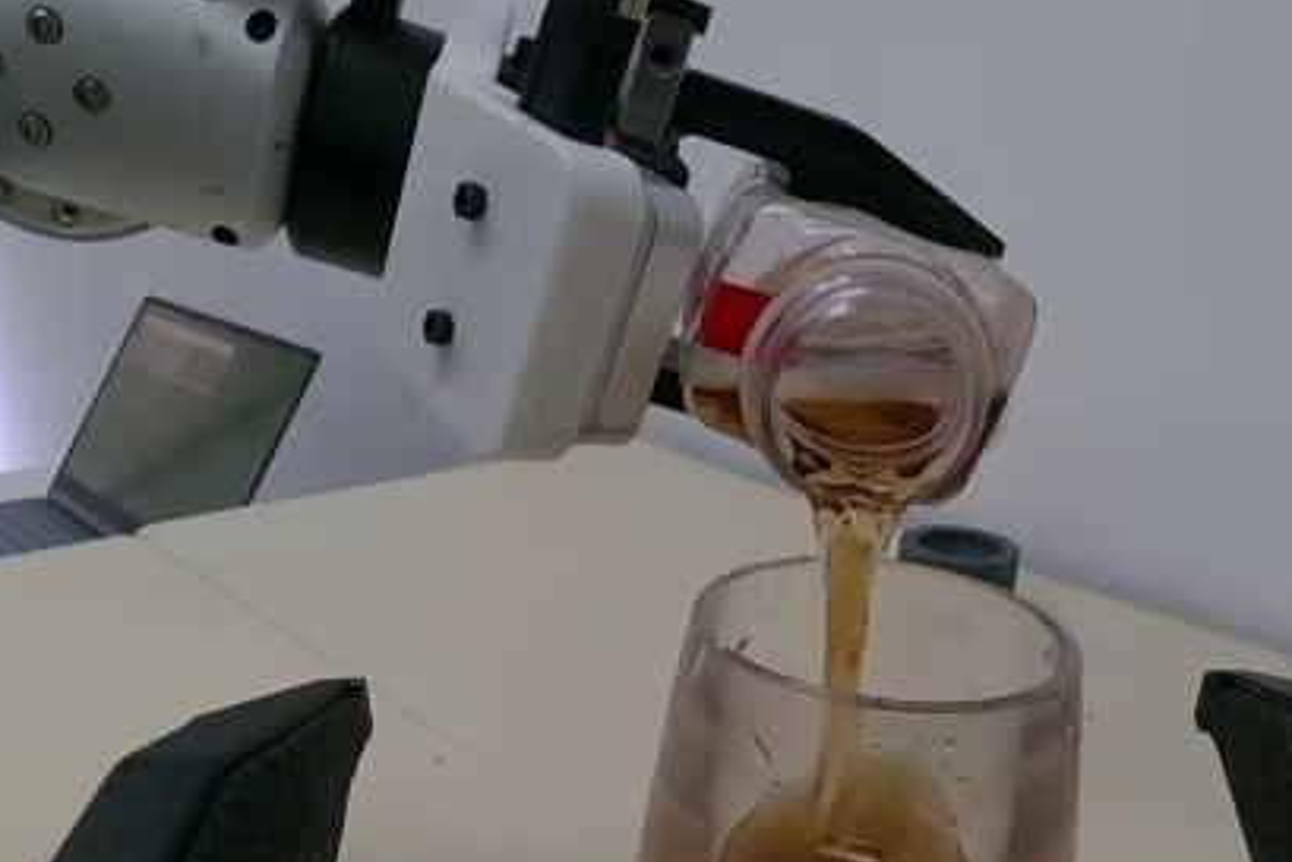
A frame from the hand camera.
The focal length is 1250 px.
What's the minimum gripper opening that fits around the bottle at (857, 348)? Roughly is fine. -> Probably around 5 cm.
